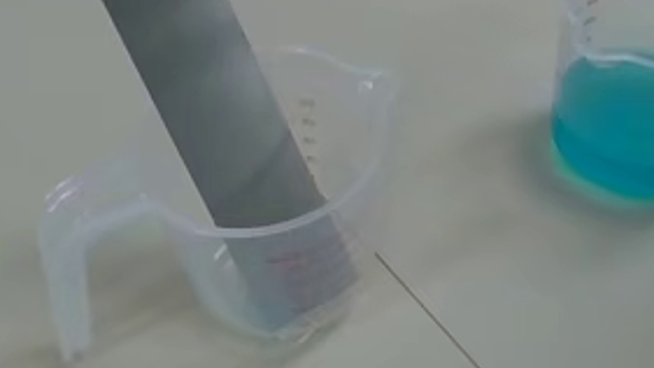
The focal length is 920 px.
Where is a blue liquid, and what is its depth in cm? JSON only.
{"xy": [641, 133], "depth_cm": 37.5}
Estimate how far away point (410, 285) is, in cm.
38.8
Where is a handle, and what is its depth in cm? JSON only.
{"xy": [89, 206], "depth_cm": 33.1}
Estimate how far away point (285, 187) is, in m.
0.362
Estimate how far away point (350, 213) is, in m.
0.331
